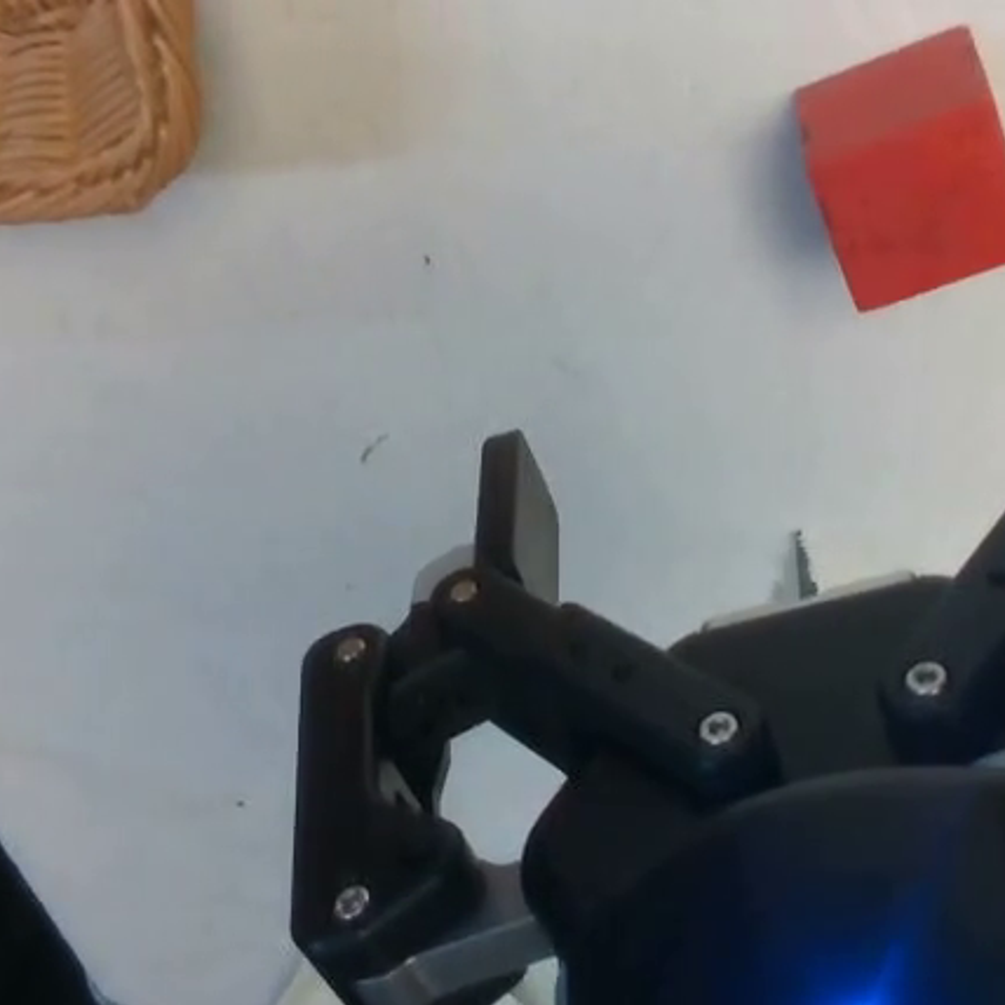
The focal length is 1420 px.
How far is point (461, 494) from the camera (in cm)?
51.9
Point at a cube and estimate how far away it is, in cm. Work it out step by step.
Pixel: (912, 167)
Edge pixels: (873, 60), (951, 284)
Size in pixels = sqrt((951 - 873)^2 + (284 - 60)^2) = 237 px
Real size ≈ 6.7 cm
Depth = focal length * real size / size in pixels = 1420 * 6.7 / 237 = 40.1 cm
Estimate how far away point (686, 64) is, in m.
0.410
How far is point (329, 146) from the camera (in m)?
0.433
